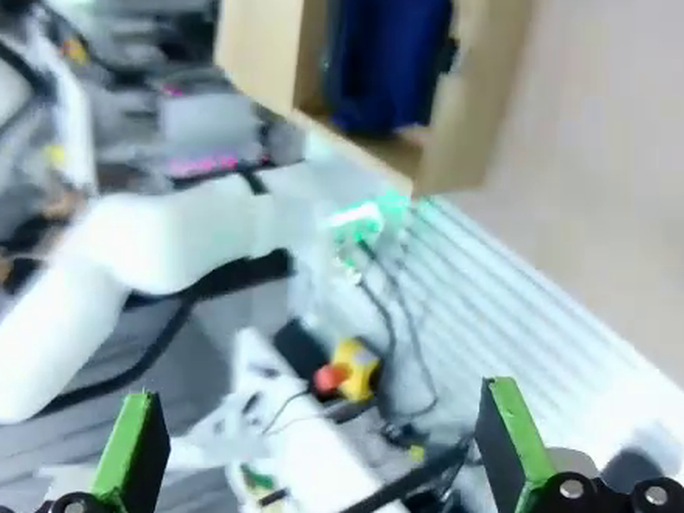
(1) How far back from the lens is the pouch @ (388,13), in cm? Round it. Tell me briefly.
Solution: It's 45 centimeters away.
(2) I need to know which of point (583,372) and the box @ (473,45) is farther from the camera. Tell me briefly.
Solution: That would be point (583,372).
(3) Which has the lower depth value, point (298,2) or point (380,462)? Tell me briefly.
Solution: Point (298,2) sits closer.
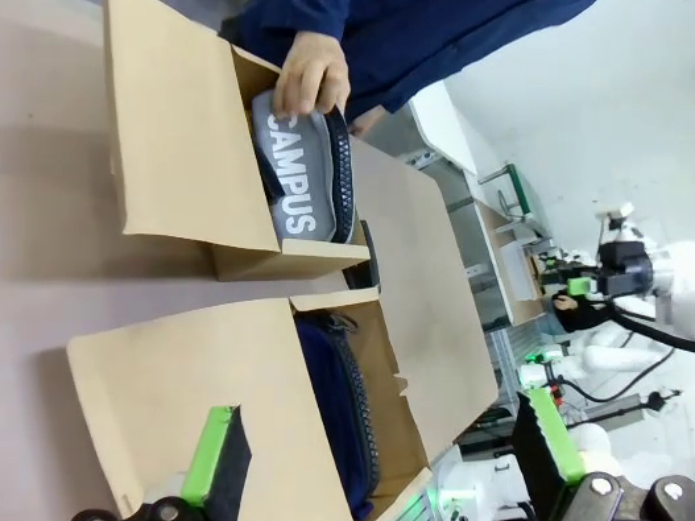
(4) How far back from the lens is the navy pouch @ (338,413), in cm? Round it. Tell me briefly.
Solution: It's 45 centimeters away.
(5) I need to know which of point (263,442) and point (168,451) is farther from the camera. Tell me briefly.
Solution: That would be point (263,442).
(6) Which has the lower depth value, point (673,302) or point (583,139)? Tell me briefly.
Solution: Point (673,302) sits closer.
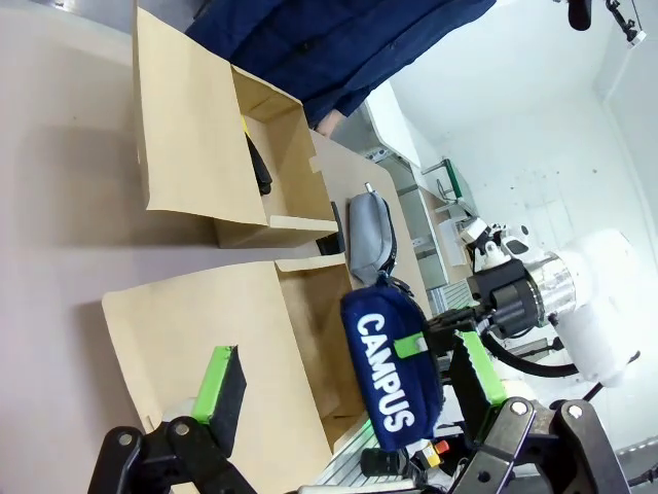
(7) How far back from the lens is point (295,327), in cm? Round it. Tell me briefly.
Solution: It's 56 centimeters away.
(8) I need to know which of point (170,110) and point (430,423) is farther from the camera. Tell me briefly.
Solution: That would be point (430,423).
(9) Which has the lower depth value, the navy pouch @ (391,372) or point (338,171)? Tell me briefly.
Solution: The navy pouch @ (391,372) sits closer.
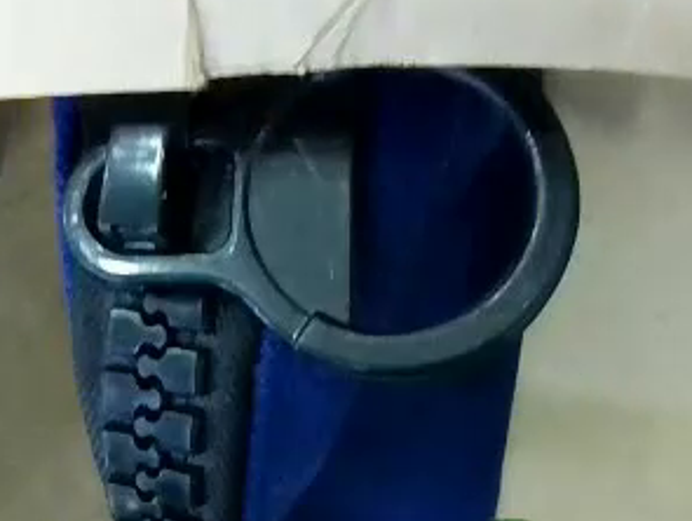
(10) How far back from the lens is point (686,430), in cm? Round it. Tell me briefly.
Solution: It's 19 centimeters away.
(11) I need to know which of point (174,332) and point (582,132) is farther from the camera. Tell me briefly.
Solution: That would be point (582,132).
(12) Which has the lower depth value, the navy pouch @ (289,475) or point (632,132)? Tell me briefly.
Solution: The navy pouch @ (289,475) sits closer.
